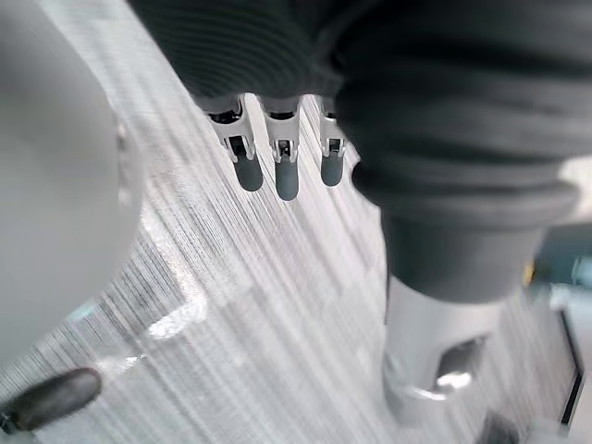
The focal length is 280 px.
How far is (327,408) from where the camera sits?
26.95 inches

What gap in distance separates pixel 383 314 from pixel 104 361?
0.653 meters

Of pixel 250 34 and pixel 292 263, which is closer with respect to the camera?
pixel 250 34

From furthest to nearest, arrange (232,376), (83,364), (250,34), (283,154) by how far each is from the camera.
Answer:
(232,376) → (83,364) → (283,154) → (250,34)

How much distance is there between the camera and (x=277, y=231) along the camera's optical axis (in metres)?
0.637

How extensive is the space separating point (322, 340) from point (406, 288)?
0.668m

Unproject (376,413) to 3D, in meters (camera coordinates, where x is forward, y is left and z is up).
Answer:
(0.767, -0.199, -0.508)

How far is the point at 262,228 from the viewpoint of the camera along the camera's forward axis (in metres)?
0.617

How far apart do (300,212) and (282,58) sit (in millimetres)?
608

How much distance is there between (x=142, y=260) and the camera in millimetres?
487

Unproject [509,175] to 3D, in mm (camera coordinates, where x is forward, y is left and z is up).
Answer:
(50, -37, 10)

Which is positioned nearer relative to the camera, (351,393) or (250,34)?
(250,34)

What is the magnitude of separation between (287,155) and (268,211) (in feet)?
1.574

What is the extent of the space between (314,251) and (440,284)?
2.052ft

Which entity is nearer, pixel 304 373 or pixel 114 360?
pixel 114 360

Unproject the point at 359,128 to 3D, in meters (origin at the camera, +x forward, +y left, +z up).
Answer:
(0.058, -0.011, 0.021)

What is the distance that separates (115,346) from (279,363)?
323 millimetres

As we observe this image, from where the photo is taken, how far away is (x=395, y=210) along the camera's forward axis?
0.061m

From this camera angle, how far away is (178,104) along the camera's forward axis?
1.755 feet

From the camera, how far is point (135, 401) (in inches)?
18.60

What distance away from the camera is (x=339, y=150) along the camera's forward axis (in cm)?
15.0

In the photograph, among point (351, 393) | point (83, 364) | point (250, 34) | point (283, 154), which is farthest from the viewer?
point (351, 393)

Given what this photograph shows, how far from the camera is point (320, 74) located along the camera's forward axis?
6.5cm
